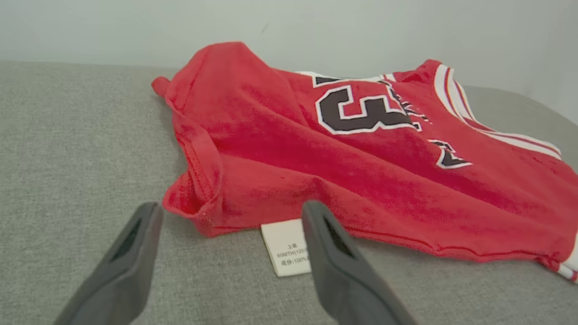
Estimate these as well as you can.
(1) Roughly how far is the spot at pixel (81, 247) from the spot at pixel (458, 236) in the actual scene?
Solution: 218 millimeters
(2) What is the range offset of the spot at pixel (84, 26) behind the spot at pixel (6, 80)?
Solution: 181 millimeters
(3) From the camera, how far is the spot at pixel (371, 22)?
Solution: 622 millimeters
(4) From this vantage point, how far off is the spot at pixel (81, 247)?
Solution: 152 millimeters
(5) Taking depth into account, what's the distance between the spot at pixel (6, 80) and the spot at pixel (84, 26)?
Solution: 218 millimeters
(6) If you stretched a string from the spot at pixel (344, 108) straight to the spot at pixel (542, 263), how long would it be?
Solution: 163 millimeters
